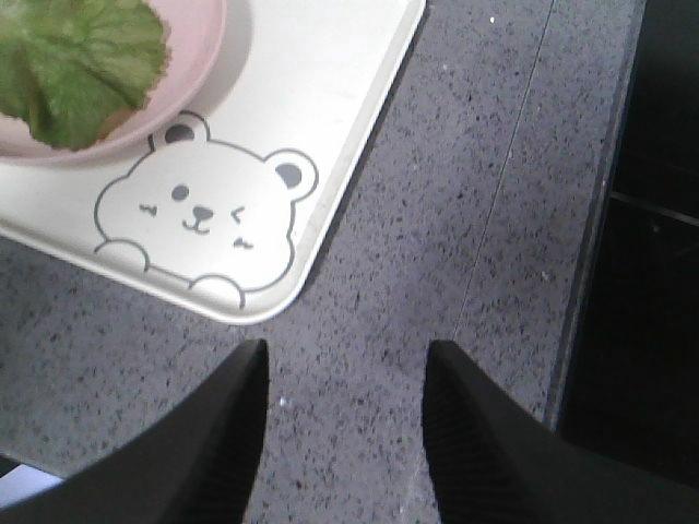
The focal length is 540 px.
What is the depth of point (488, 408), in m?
0.087
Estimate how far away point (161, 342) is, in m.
0.273
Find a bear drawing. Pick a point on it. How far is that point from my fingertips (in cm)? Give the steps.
Where the fingertips would meet: pixel (349, 378), depth: about 12.0 cm
Bear drawing: pixel (204, 207), depth: about 29.9 cm
Forward = object depth - fingertip depth = 29.9 - 12.0 = 17.9 cm
Right of the fingertips: about -8.0 cm
Down from the fingertips: about -5.0 cm
Distance = sqrt(forward^2 + right^2 + down^2) = sqrt(17.9^2 + (-8.0)^2 + (-5.0)^2) = 20.2 cm
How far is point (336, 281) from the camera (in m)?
0.289
